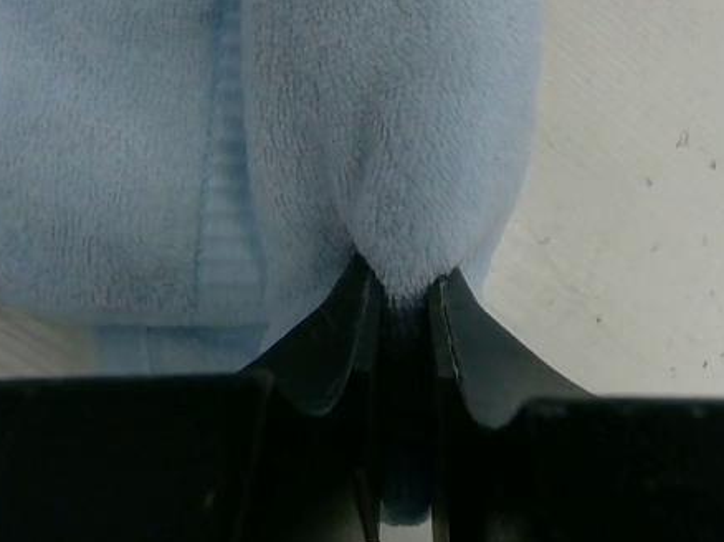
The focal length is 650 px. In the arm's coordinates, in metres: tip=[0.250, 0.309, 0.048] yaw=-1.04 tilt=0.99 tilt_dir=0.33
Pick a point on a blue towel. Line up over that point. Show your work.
Blue towel: at (242, 7)
Where the gripper would land: (367, 264)
Offset right in the picture: about -0.037 m
Offset up in the picture: about 0.061 m
Picture right, in the arm's axes = (cos(yaw), sin(yaw)) = (cos(-1.04), sin(-1.04)) = (0.506, -0.862)
Picture up, in the arm's axes = (-sin(yaw), cos(yaw)) = (0.862, 0.506)
Move = offset right * picture right + offset up * picture up = -0.037 * (0.506, -0.862) + 0.061 * (0.862, 0.506) = (0.034, 0.063) m
Target = tip + move = (0.250, 0.309) + (0.034, 0.063) = (0.284, 0.372) m
Length of the move = sqrt(0.034^2 + 0.063^2) = 0.072 m
Lined up already (within 0.02 m)? 0.072 >= 0.02, so no
